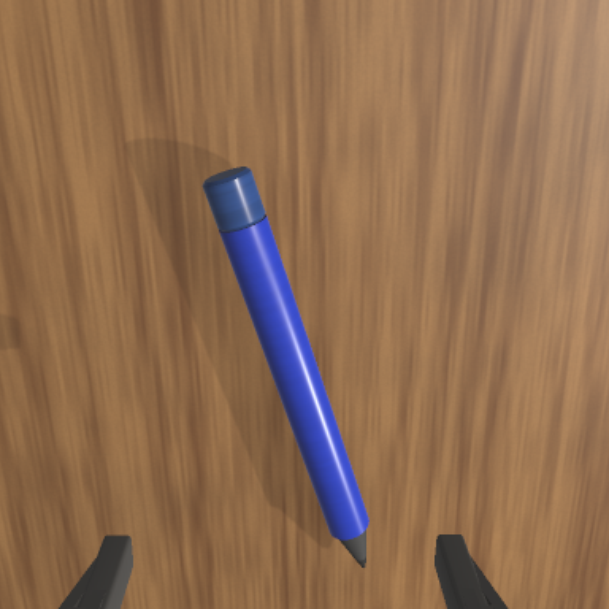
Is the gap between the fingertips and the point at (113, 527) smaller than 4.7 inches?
Yes
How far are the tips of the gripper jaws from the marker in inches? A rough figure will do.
I estimate 2 inches.
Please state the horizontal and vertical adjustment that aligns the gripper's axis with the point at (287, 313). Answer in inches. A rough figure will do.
Move 0 inches right and 2 inches up.
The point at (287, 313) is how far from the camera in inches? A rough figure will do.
I'd estimate 8 inches.
